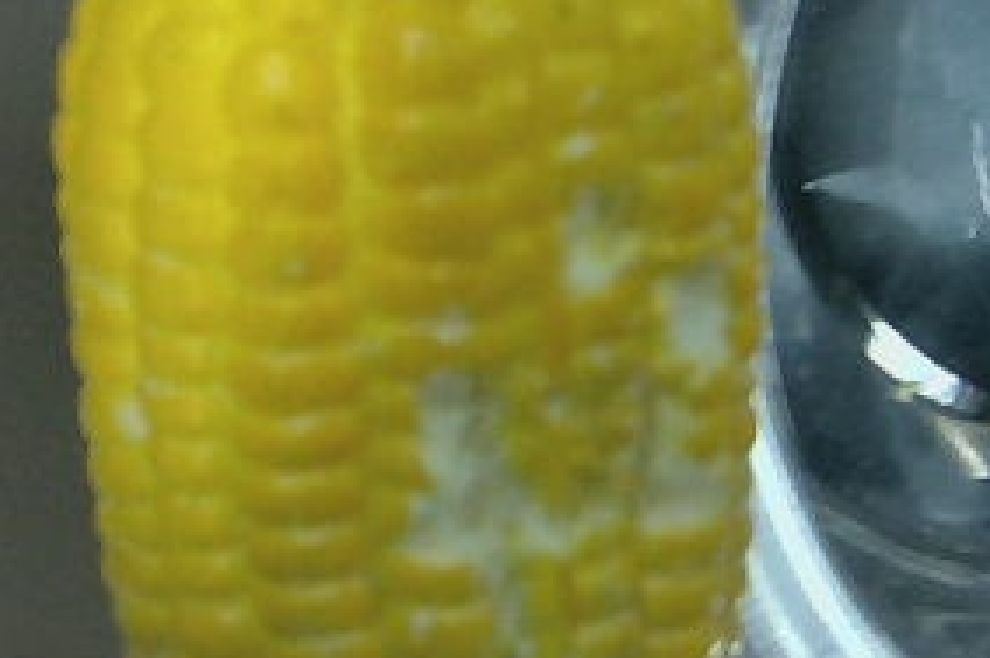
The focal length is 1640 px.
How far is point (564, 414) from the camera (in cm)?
10.9
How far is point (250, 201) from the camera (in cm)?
10.4
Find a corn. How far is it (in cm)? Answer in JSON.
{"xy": [404, 138], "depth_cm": 10.2}
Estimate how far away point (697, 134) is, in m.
0.109
